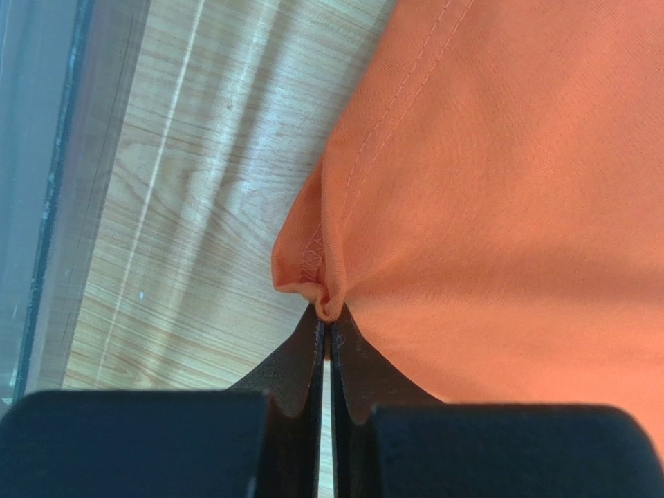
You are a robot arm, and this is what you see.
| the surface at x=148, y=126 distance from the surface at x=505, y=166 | 11.6 centimeters |
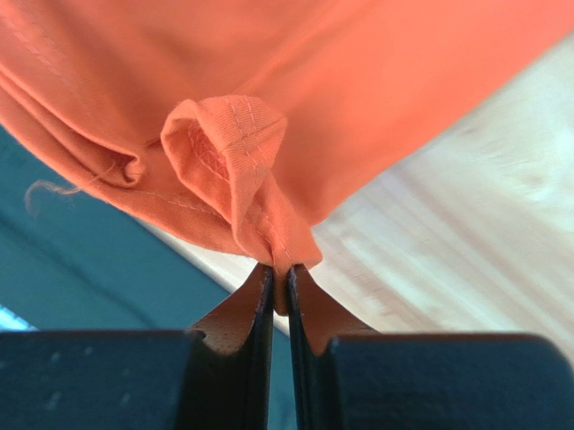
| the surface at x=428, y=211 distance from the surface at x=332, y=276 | 6.9 centimeters |
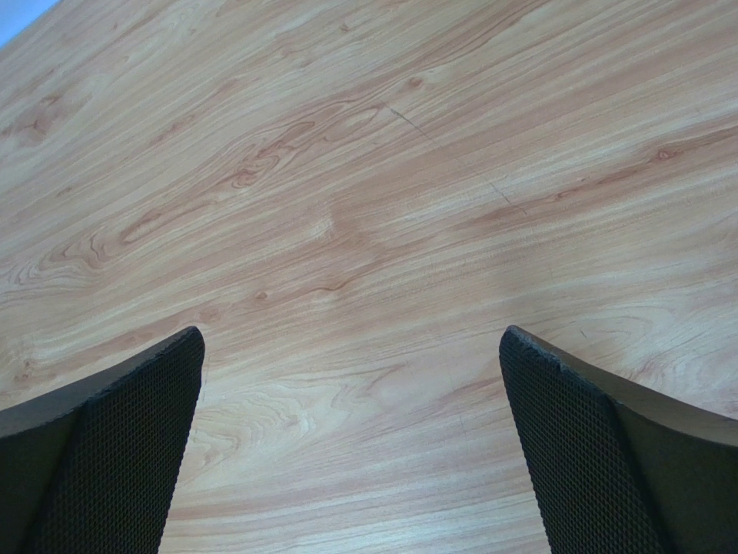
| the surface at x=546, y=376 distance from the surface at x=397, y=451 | 19.5 centimeters |
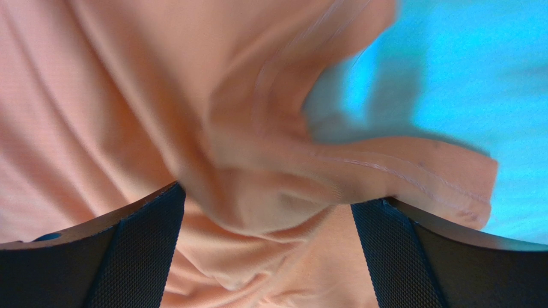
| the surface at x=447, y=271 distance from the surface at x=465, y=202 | 8.8 centimeters |
